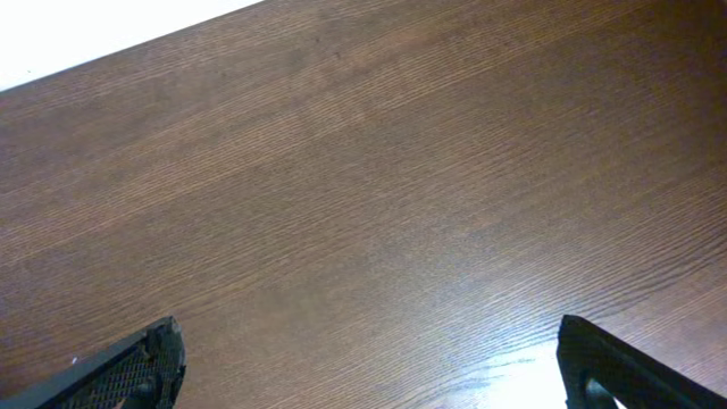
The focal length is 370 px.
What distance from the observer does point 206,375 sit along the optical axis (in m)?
0.317

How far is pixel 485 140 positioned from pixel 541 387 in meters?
0.242

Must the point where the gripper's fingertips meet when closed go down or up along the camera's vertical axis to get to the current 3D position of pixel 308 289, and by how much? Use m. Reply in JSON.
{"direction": "down", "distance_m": 0.043}

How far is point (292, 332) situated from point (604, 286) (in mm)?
305

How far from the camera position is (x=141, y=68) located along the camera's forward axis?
0.343 m

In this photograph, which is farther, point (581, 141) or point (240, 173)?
point (581, 141)

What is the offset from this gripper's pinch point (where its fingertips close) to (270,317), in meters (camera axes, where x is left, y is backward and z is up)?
(0.079, -0.233, -0.067)

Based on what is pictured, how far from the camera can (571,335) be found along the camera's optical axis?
8.8cm

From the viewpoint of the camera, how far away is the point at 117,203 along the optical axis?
0.327 metres

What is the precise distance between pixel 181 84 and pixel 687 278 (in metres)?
0.535

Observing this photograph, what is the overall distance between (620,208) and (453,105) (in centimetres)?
20.0

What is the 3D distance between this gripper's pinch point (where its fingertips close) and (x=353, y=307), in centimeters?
24.8

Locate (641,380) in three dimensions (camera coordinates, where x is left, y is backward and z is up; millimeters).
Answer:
(-51, -67, -32)

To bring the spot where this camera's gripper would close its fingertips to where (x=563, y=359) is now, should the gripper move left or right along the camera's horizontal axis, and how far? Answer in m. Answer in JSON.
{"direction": "right", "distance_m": 0.051}

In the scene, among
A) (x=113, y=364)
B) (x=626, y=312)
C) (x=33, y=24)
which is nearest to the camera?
(x=113, y=364)

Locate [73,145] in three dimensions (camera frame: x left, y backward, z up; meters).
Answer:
(0.259, -0.329, 0.052)

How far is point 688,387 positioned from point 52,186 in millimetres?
422

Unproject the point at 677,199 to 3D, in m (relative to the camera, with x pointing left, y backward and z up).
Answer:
(-0.330, -0.379, 0.004)

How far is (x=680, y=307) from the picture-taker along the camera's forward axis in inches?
14.39

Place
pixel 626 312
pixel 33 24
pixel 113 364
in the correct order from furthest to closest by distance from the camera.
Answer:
pixel 626 312 > pixel 33 24 > pixel 113 364

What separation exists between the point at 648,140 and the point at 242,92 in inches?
16.46

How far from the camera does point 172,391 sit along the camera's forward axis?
9.1 cm

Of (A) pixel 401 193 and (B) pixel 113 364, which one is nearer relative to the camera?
(B) pixel 113 364

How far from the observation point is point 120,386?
72 mm

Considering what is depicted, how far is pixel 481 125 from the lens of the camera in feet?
1.207

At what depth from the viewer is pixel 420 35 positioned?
14.71 inches

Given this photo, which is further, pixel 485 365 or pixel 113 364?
pixel 485 365
